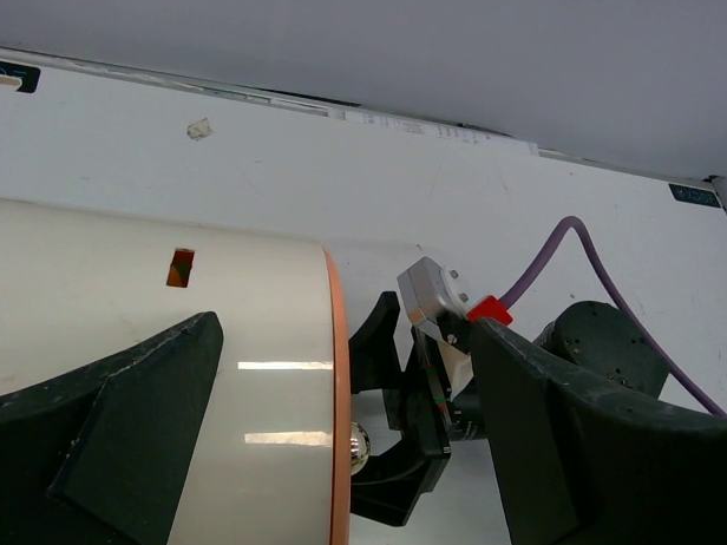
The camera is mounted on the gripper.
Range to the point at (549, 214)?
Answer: about 0.614 m
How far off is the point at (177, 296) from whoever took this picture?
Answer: about 0.151 m
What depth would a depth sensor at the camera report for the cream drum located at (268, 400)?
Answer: about 0.144 m
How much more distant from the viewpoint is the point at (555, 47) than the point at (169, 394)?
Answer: about 0.432 m
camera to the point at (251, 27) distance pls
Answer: about 0.486 m
